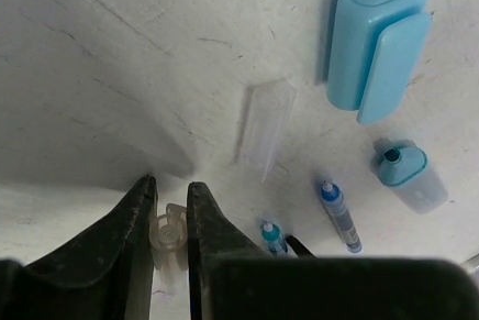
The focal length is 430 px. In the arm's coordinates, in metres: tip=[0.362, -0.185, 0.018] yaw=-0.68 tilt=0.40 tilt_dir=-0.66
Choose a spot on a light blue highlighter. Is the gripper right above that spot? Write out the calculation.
Light blue highlighter: pixel (380, 20)
Where the gripper would land: (168, 180)
Gap right in the image ≈ 0.052 m
Gap up in the image ≈ 0.064 m
Image right, in the arm's axes = (cos(yaw), sin(yaw)) = (cos(-0.68), sin(-0.68)) = (0.778, -0.629)
Image up, in the arm's axes = (-sin(yaw), cos(yaw)) = (0.629, 0.778)
Move = gap right × image right + gap up × image up = 0.052 × (0.778, -0.629) + 0.064 × (0.629, 0.778) = (0.081, 0.017) m
New position = tip + move = (0.362, -0.185) + (0.081, 0.017) = (0.443, -0.168) m
Length of the move = √(0.081² + 0.017²) = 0.083 m
Lined up (within 0.02 m)? 0.083 ≥ 0.02, so no
